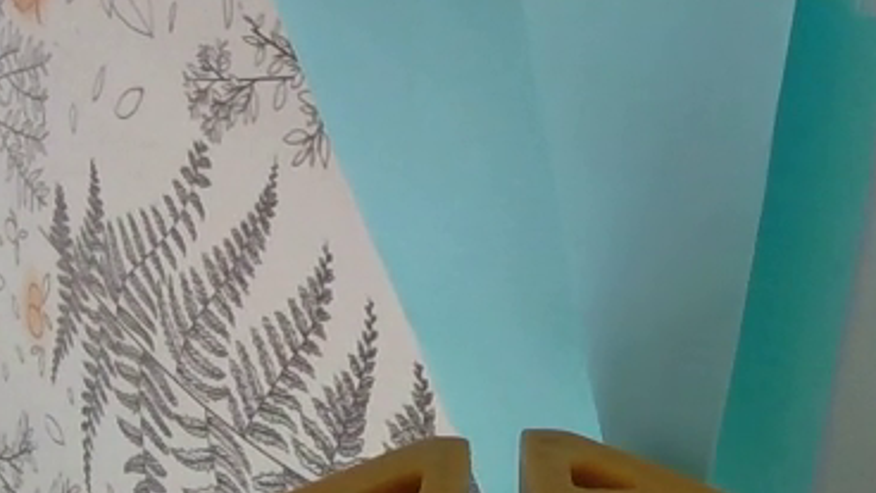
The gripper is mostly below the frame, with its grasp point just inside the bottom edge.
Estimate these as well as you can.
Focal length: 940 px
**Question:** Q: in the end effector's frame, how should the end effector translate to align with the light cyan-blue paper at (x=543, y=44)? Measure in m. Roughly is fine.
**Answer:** 0.01 meters right and 0.03 meters up

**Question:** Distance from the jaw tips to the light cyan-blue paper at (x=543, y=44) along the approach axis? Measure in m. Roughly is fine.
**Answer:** 0.04 meters

